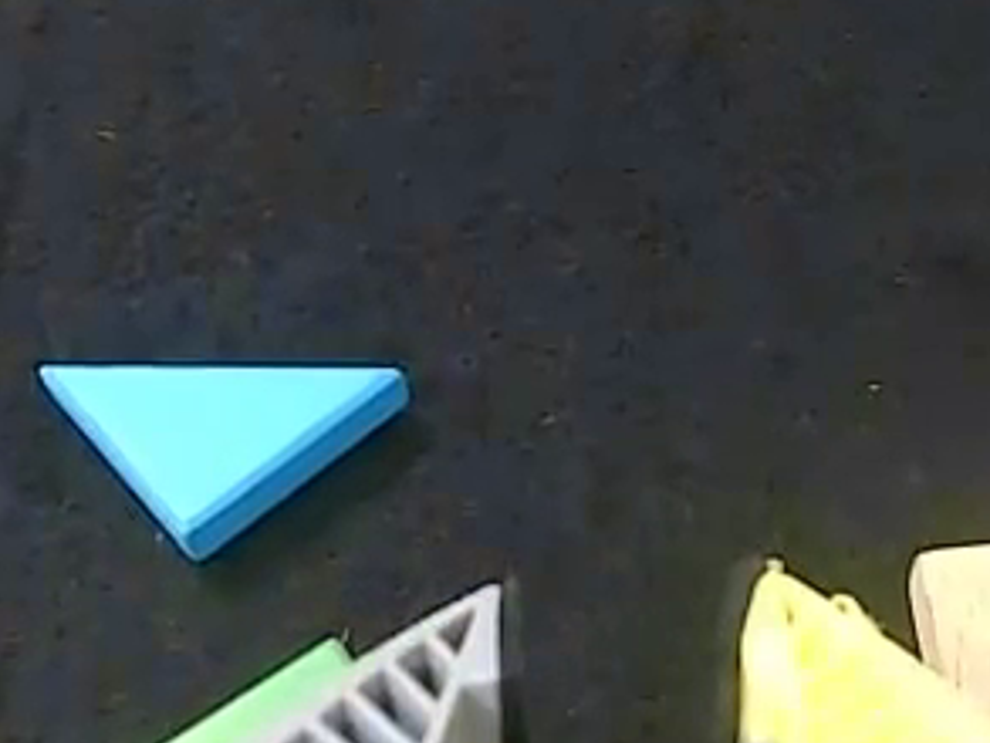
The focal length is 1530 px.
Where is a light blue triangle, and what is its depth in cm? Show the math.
Position in the image: (214, 444)
Edge pixels: (223, 366), (223, 545)
Span in pixels = 545 - 366 = 179 px
Physical span: about 2.0 cm
Depth = focal length * physical span / span in pixels = 1530 * 2.0 / 179 = 17.1 cm
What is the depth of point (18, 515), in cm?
17.0
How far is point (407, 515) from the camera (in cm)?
16.8
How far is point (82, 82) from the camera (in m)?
0.204
